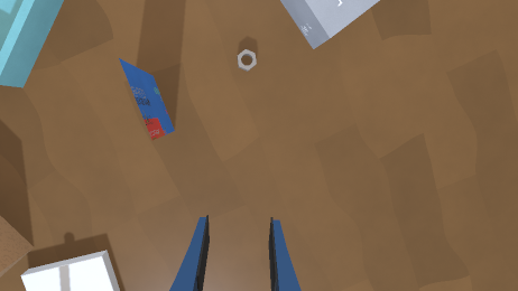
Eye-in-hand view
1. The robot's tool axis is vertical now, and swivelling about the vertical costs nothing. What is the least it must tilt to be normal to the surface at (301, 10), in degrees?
90 degrees.
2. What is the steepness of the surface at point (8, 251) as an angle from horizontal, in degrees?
90 degrees.
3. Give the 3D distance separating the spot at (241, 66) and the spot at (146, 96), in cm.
9.9cm.
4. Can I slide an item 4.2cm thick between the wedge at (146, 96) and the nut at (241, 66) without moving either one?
Yes.
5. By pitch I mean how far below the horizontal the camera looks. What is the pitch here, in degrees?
81 degrees.
